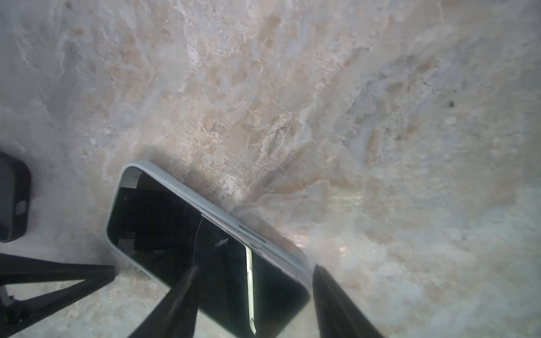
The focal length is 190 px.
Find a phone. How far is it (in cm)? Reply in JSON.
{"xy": [168, 229], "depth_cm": 13.5}
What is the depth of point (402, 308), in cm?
12.7
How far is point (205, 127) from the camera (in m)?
0.131
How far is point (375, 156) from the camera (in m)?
0.115
